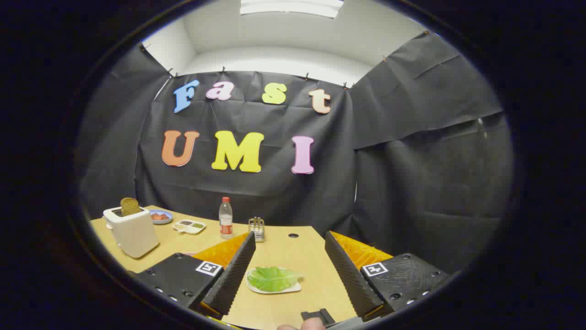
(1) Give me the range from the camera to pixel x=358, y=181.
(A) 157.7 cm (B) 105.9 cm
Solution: (B) 105.9 cm
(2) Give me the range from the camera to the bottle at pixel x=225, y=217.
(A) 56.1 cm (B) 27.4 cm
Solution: (A) 56.1 cm
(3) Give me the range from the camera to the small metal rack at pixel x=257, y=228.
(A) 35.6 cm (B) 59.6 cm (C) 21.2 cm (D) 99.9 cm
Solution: (B) 59.6 cm
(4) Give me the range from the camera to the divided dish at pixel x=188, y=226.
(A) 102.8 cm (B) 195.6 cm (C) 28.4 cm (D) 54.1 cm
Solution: (D) 54.1 cm
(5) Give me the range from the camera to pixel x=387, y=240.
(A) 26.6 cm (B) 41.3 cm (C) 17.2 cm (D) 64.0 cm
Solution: (D) 64.0 cm
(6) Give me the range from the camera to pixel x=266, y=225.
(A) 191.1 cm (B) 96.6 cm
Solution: (B) 96.6 cm
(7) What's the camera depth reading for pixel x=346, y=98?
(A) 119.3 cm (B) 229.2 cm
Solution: (A) 119.3 cm
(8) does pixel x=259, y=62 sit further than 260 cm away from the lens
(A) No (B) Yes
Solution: (A) No
